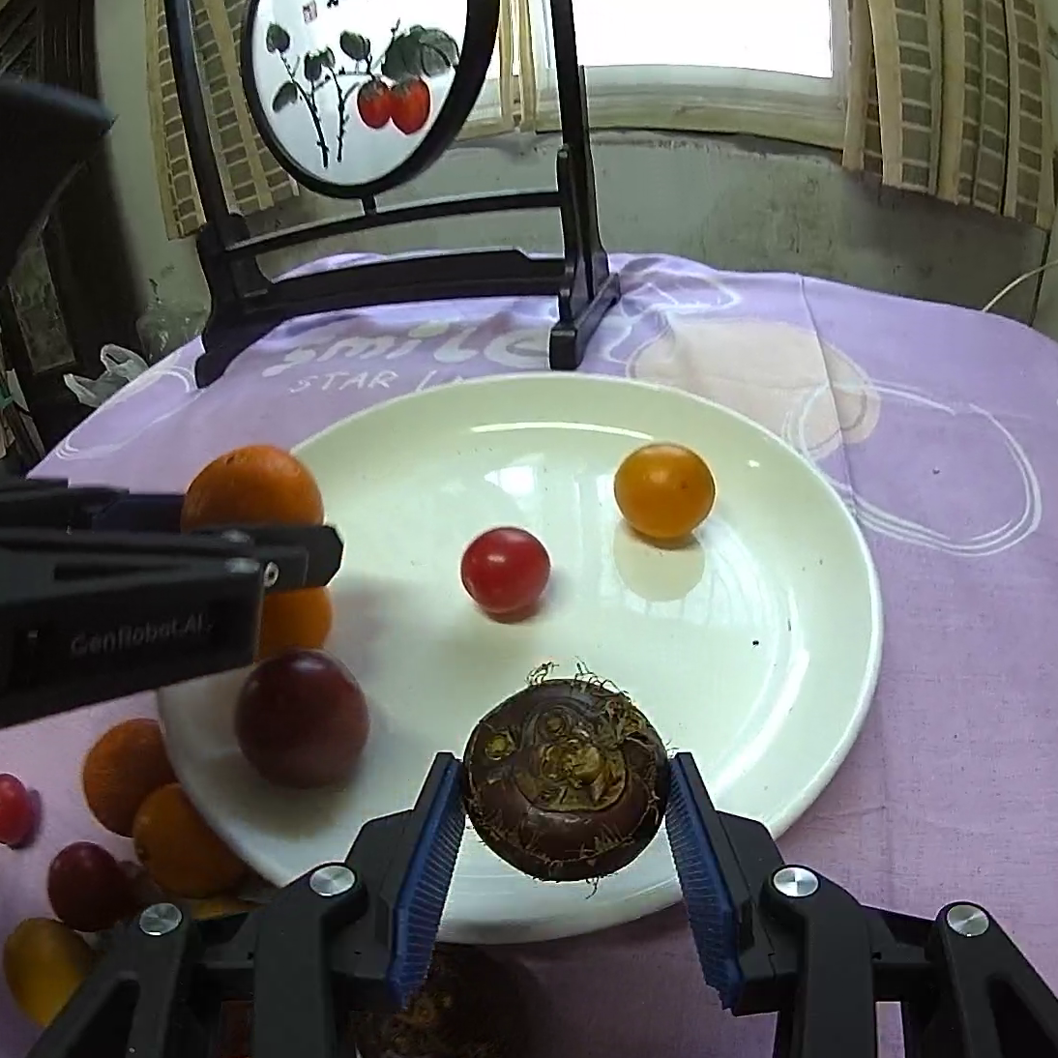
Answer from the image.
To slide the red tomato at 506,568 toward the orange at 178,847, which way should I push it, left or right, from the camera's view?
Left
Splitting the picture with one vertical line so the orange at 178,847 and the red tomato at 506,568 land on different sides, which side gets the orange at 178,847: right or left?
Left
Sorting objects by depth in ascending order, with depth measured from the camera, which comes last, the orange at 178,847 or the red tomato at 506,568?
The red tomato
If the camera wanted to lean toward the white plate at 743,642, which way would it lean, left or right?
Right
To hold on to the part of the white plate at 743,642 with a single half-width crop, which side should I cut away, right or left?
Left
